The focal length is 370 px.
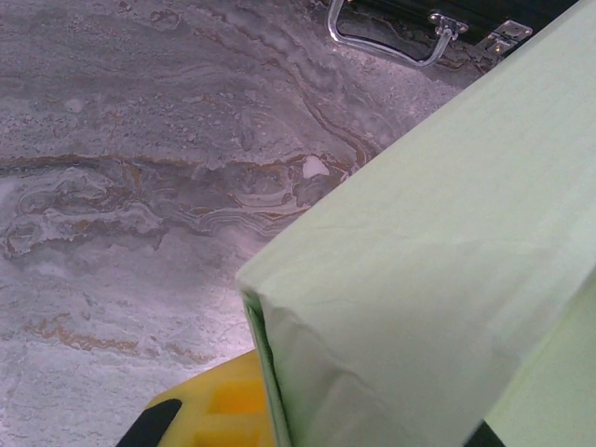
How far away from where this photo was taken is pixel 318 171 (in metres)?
0.29

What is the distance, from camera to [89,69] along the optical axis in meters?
0.26

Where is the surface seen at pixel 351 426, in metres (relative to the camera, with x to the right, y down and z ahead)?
(0.008, 0.032, 0.058)

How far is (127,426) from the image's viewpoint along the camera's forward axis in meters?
0.25

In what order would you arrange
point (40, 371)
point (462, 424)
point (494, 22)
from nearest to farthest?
point (462, 424) < point (40, 371) < point (494, 22)

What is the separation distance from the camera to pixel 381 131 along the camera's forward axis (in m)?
0.31

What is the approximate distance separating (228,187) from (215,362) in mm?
130

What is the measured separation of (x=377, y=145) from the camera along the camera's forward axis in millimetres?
310

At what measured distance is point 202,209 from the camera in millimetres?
272

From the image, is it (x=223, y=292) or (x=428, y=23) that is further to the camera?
(x=428, y=23)

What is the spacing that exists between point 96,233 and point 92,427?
0.13 meters

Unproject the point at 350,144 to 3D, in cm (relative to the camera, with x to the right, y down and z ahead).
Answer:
(4.0, -6.6, 30.4)

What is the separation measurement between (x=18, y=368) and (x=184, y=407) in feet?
0.82

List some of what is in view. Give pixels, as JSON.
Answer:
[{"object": "green wall", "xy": [438, 261]}]

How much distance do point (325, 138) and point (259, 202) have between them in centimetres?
7.6

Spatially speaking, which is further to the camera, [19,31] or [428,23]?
[428,23]

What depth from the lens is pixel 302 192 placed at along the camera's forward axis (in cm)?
29.1

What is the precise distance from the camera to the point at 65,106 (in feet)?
0.84
